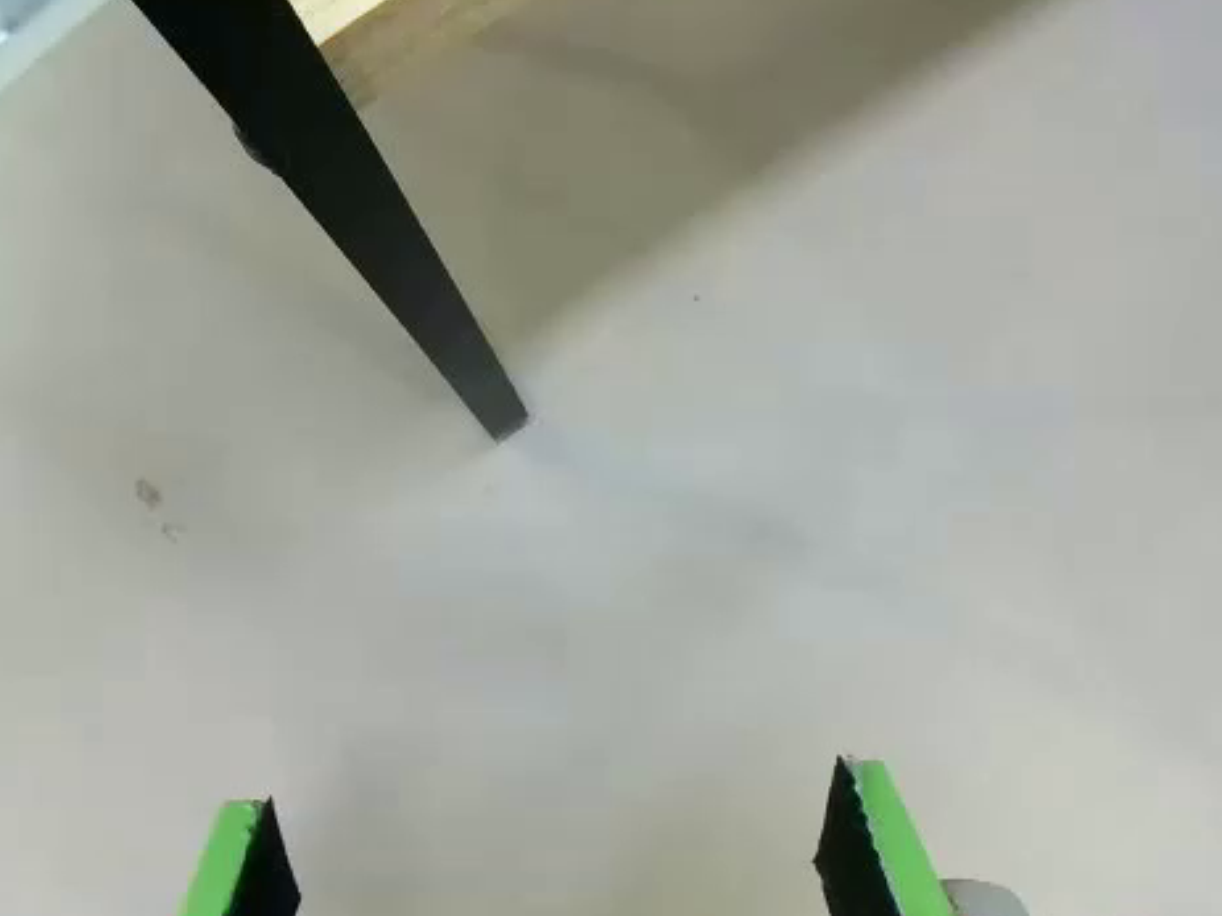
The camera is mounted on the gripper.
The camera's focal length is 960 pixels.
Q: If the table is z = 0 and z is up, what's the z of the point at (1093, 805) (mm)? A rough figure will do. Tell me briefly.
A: It's 0 millimeters up.
